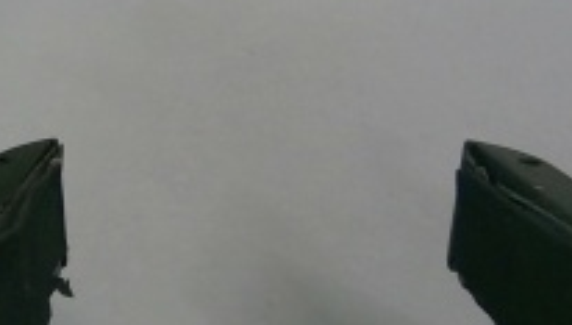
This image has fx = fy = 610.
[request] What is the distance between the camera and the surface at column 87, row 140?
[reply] 0.155 m
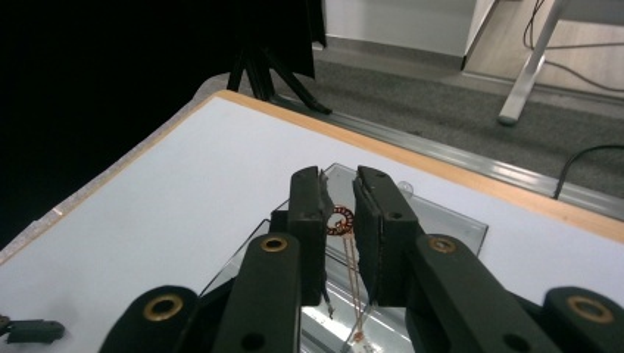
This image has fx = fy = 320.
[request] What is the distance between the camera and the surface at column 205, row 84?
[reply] 1.559 m
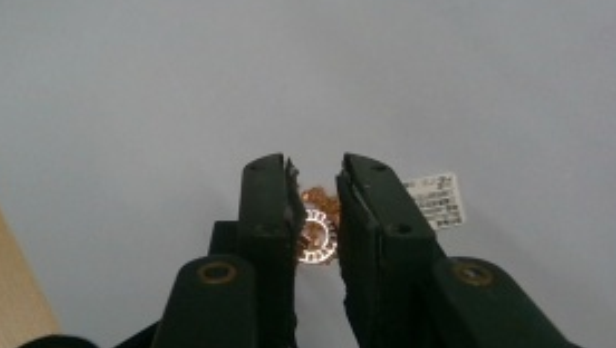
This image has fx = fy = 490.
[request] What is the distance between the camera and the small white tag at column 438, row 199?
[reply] 0.142 m
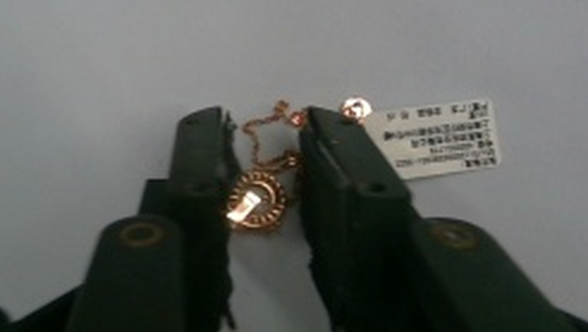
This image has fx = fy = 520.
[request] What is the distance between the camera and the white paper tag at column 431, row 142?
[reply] 0.119 m
